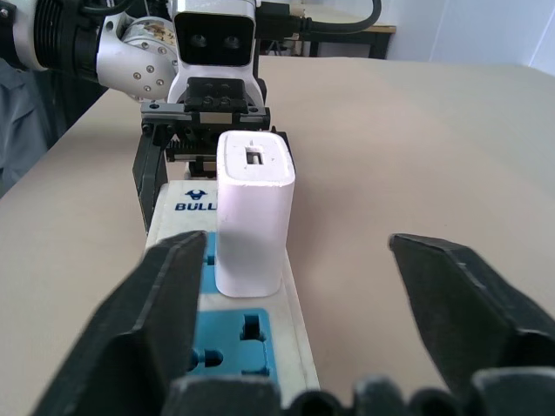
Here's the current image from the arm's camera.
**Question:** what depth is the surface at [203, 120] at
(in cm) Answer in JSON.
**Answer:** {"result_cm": 19.6}

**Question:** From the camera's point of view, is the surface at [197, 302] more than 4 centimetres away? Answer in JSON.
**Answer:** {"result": true}

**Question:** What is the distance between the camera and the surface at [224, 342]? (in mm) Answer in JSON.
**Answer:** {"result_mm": 105}

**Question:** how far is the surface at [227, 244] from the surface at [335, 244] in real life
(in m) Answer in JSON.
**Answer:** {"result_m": 0.099}

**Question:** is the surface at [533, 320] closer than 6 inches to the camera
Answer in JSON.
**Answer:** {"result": true}

